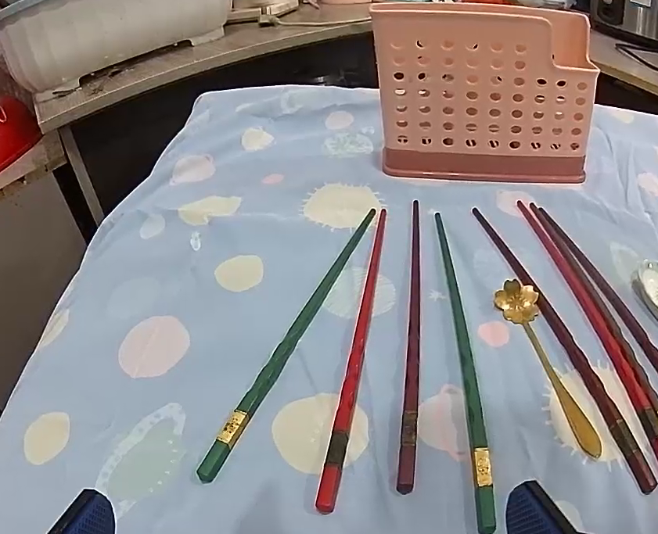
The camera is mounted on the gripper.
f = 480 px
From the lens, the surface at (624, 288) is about 28 cm away.
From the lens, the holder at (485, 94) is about 35 cm away.
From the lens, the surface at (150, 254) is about 35 cm away.
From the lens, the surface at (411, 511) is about 18 cm away.
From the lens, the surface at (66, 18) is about 58 cm away.
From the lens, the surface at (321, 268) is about 32 cm away.
